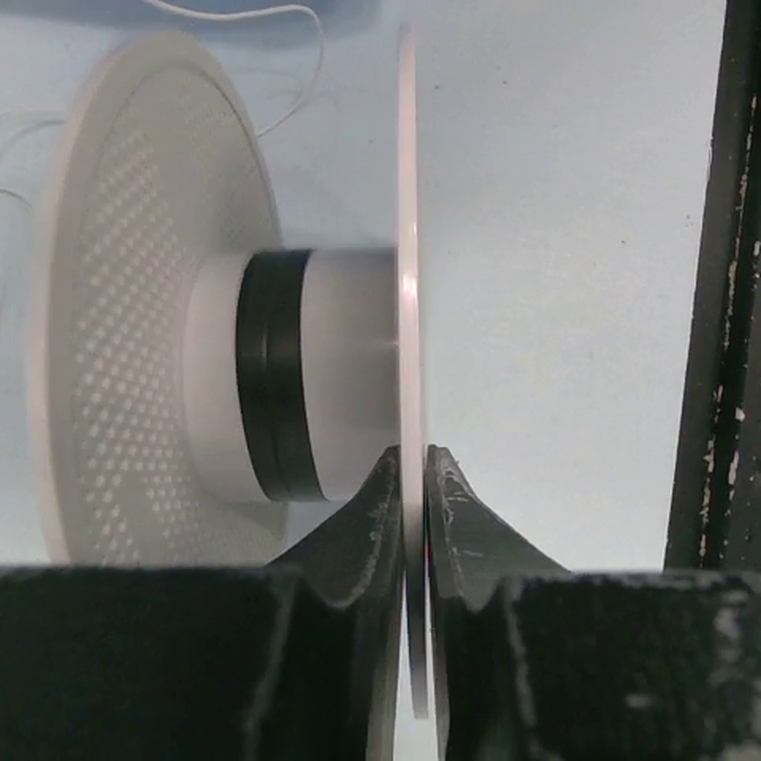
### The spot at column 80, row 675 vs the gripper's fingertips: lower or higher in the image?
The spot at column 80, row 675 is lower in the image.

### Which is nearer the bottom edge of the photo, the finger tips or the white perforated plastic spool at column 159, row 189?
The finger tips are closer to the bottom edge than the white perforated plastic spool at column 159, row 189.

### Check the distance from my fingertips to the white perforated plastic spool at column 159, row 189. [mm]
Distance is 96 millimeters.

